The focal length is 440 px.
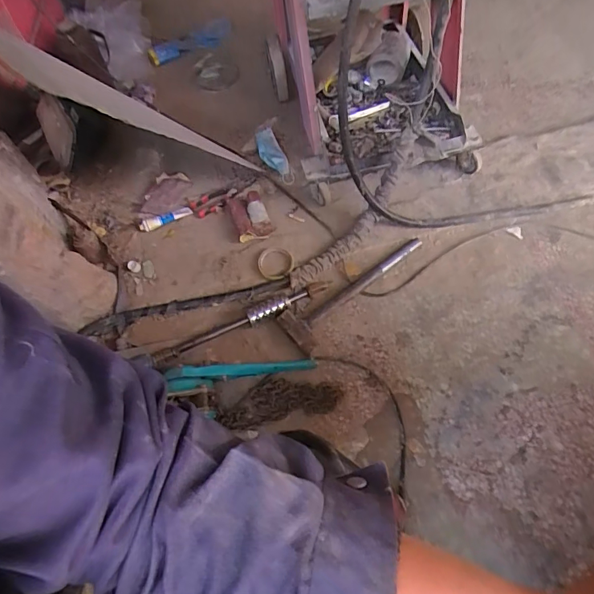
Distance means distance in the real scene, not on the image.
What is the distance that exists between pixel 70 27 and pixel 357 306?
1345mm

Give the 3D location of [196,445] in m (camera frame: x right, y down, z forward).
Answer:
(-0.062, 0.091, 0.271)

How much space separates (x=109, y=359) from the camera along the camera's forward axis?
26.4cm

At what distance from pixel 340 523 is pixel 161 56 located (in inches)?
75.13

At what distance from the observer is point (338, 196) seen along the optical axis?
116.7cm

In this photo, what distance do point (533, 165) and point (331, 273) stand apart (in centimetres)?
64.5

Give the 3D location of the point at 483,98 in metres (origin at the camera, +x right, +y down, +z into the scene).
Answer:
(0.566, -0.600, 1.336)

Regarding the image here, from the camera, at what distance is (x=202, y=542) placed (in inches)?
9.90

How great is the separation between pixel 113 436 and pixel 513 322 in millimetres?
953

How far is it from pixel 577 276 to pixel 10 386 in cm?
113.7

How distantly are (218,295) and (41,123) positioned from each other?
872 millimetres

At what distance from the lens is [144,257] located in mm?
1162

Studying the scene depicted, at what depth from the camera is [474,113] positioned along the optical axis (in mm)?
1314

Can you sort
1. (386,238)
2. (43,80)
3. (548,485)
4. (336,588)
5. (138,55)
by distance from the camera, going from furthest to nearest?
1. (138,55)
2. (386,238)
3. (548,485)
4. (43,80)
5. (336,588)

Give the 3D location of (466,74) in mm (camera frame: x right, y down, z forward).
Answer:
(523, -687, 1365)

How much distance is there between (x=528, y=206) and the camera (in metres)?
1.12

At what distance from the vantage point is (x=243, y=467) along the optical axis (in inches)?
10.53

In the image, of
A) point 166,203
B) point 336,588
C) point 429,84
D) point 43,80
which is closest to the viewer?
point 336,588

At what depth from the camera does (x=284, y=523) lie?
0.25 m

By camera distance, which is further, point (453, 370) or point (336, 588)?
point (453, 370)

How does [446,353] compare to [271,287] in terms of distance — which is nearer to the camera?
[446,353]

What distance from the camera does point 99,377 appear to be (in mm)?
252

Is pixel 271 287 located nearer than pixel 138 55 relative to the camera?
Yes
